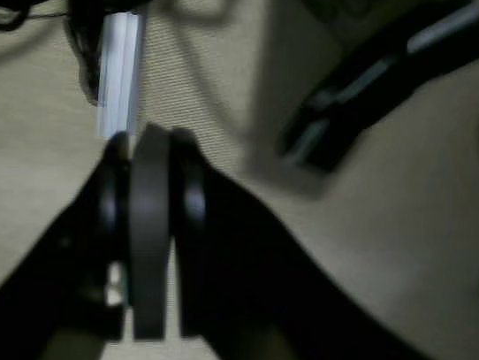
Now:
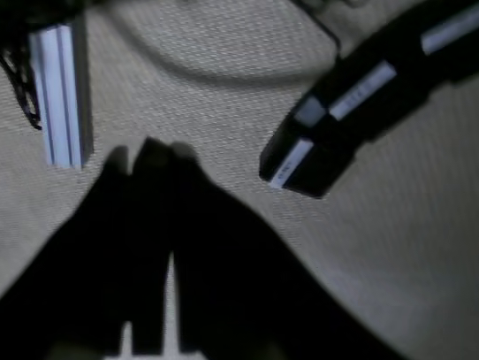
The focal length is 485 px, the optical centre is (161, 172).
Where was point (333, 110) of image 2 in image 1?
[339, 97]
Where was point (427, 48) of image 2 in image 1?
[411, 50]
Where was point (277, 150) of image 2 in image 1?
[293, 131]
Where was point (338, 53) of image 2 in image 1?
[344, 54]
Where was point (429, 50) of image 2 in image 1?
[412, 52]
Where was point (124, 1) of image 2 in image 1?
[181, 4]
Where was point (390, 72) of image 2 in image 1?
[383, 67]
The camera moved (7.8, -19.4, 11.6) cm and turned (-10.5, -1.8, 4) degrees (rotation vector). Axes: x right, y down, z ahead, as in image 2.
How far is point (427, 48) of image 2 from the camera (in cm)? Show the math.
In image 1: (411, 50)
Lens distortion: small
With the camera's turn undone = (411, 50) rotated by (10.5, 1.8, -4) degrees = (436, -73)
Parallax in y = -73 − 48 = -121 px
Pixels from centre = -73 − 172 = -245 px
Depth = (focal length × move down − pixels from centre × move ahead) / parallax = (485 × (-19.4) − (-245) × 11.6) / (-121) = (-9409 − (-2842)) / (-121) = -6567 / (-121) = 54.3 cm
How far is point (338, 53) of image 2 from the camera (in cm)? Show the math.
In image 1: (344, 54)
Lens distortion: small
With the camera's turn undone = (344, 54) rotated by (10.5, 1.8, -4) degrees = (362, -62)
Parallax in y = -62 − 53 = -115 px
Pixels from centre = -62 − 172 = -234 px
Depth = (focal length × move down − pixels from centre × move ahead) / parallax = (485 × (-19.4) − (-234) × 11.6) / (-115) = (-9409 − (-2714.4)) / (-115) = -6694.6 / (-115) = 58.2 cm
